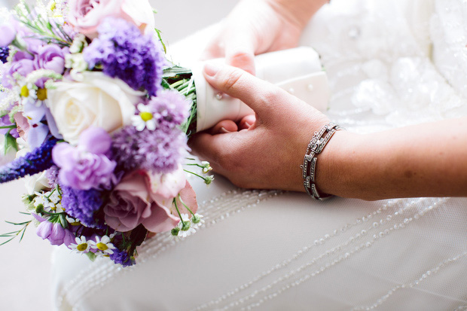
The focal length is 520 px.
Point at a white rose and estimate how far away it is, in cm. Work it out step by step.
Location: (92, 105)
Edge pixels: (50, 111), (143, 94)
Apparent size = √((143 − 50)² + (111 − 94)²) = 95 px
Physical size ≈ 6.3 cm
Depth = focal length × physical size / apparent size = 520 × 6.3 / 95 = 34.5 cm
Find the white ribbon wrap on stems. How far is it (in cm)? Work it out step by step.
Location: (272, 71)
Edge pixels: (198, 104), (322, 69)
Apparent size = √((322 − 198)² + (104 − 69)²) = 129 px
Physical size ≈ 13.2 cm
Depth = focal length × physical size / apparent size = 520 × 13.2 / 129 = 53.2 cm
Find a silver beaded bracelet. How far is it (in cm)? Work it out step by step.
Location: (312, 159)
Edge pixels: (308, 194), (325, 125)
Apparent size = √((325 − 308)² + (194 − 125)²) = 71 px
Physical size ≈ 6.0 cm
Depth = focal length × physical size / apparent size = 520 × 6.0 / 71 = 43.9 cm
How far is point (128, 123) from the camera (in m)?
0.348
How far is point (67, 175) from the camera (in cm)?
33.0
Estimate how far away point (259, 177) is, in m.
0.467
